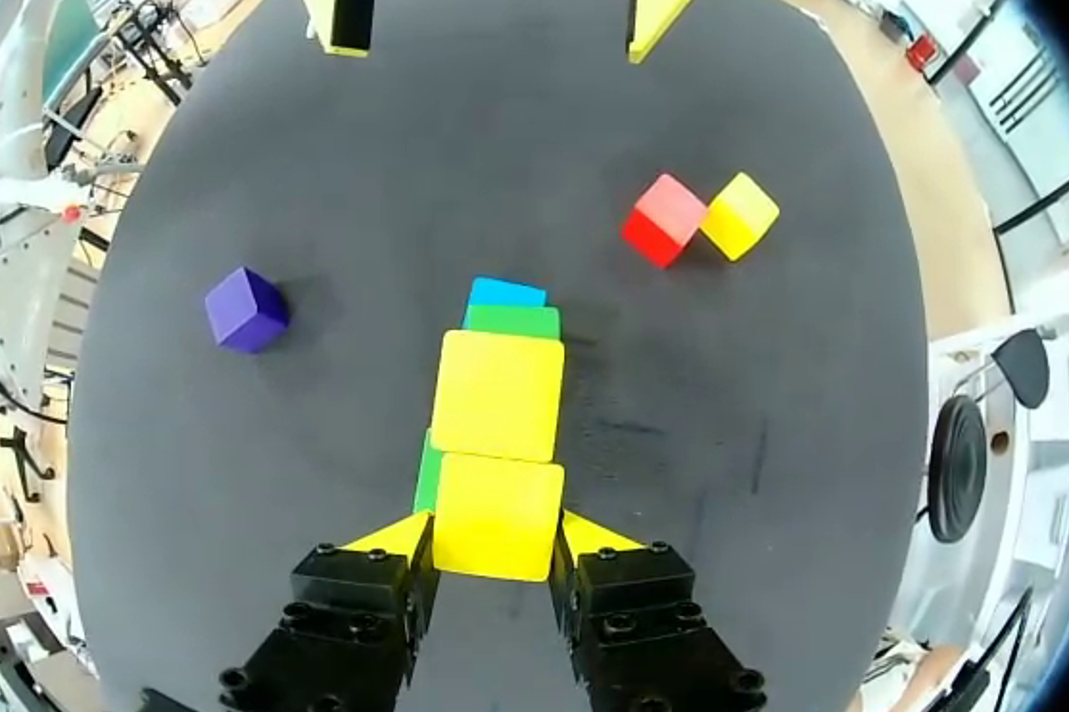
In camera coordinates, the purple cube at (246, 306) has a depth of 6.5 inches.
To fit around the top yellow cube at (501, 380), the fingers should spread 1.1 inches.
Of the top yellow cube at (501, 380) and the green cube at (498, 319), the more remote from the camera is the green cube.
